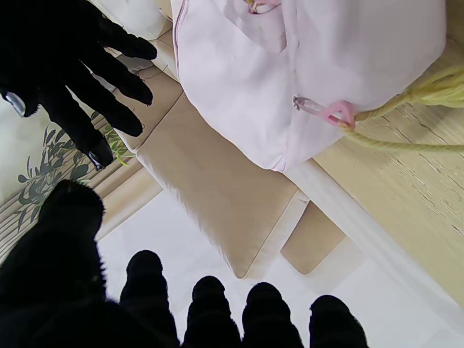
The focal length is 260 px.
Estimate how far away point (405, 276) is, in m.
0.459
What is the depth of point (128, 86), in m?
0.253
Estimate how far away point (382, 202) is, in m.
0.403
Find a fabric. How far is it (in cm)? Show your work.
Location: (317, 236)
Endpoints: (287, 260), (328, 218)
Span in the image = √((328 − 287)² + (260 − 218)²) = 59 px
Actual span ≈ 11.3 cm
Distance = focal length × actual span ÷ span in the image = 260 × 11.3 ÷ 59 = 49.8 cm
